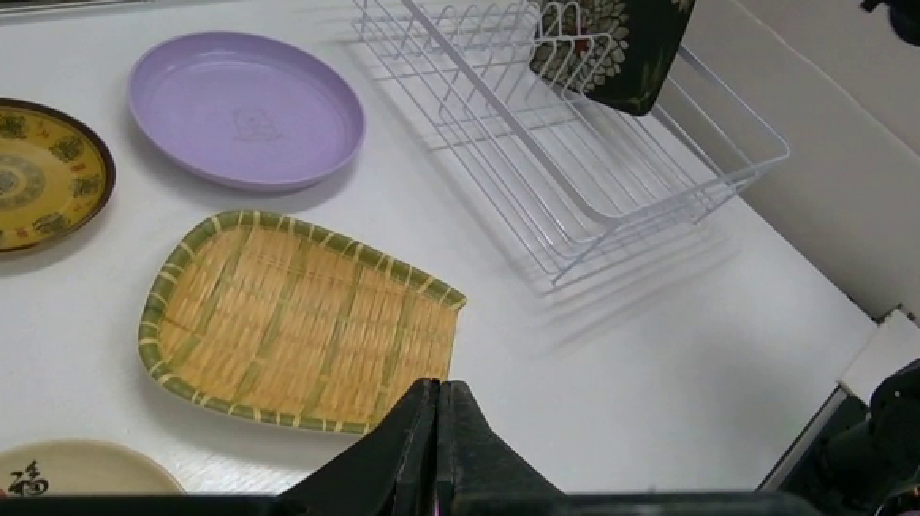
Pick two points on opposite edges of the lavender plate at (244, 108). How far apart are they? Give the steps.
Actual size ~ 19.4 cm
Opposite edges: (131, 73), (357, 148)
Apparent size = sqrt((357 - 131)**2 + (148 - 73)**2) = 238 px
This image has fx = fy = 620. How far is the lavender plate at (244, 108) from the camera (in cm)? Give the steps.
Distance from the camera = focal length * actual size / apparent size = 620 * 19.4 / 238 = 50.5 cm
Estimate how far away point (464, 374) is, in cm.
48.2
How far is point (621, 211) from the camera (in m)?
0.667
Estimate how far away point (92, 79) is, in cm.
52.2
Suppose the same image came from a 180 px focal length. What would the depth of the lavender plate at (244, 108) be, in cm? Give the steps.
Distance from the camera = focal length * actual size / apparent size = 180 * 19.4 / 238 = 14.7 cm
